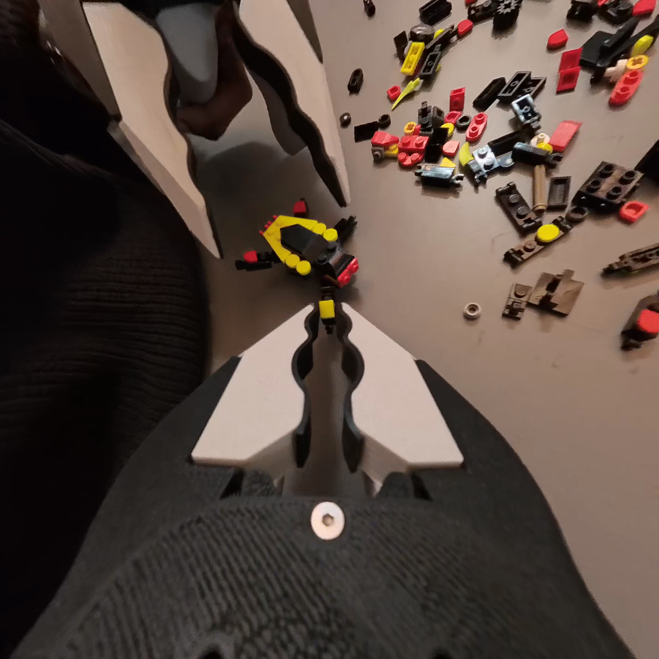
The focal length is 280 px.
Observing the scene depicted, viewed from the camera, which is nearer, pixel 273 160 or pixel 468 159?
pixel 468 159

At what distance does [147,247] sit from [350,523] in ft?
0.688

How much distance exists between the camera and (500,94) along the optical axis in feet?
0.501

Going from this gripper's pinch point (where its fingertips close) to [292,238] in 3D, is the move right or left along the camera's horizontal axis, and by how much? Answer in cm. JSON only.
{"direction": "left", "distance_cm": 2.1}

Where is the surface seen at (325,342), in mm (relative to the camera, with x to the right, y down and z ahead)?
(-3, 8, 166)

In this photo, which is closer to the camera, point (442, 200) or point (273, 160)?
point (442, 200)

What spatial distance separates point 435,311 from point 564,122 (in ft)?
0.362

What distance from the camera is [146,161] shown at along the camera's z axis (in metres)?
0.121

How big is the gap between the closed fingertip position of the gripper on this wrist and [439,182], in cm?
9.3

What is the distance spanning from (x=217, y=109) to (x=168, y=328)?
0.145 m

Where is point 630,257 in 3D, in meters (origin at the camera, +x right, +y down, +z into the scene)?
(0.126, -0.030, 0.116)

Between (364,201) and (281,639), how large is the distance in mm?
189

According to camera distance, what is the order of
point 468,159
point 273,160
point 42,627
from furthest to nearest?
1. point 273,160
2. point 468,159
3. point 42,627

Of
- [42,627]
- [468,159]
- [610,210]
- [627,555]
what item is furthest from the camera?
[468,159]

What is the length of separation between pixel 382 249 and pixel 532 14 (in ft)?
0.524

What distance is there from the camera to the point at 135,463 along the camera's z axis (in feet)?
0.206

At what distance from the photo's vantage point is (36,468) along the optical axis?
0.457ft

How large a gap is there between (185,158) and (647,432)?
0.720 ft

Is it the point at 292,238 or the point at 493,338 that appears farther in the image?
the point at 292,238

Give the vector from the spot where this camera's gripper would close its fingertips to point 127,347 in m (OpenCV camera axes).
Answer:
(-0.124, 0.026, 0.016)

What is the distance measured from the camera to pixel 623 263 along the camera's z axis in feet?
0.380

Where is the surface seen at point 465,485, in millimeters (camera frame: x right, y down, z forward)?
(29, 33, 59)

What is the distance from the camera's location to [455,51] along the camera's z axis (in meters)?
0.174

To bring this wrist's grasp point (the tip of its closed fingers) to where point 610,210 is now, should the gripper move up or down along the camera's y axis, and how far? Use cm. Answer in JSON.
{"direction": "up", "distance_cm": 3.9}

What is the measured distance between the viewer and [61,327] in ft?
0.493

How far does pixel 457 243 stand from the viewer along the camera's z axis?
0.490ft

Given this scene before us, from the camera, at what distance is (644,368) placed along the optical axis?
0.363 ft
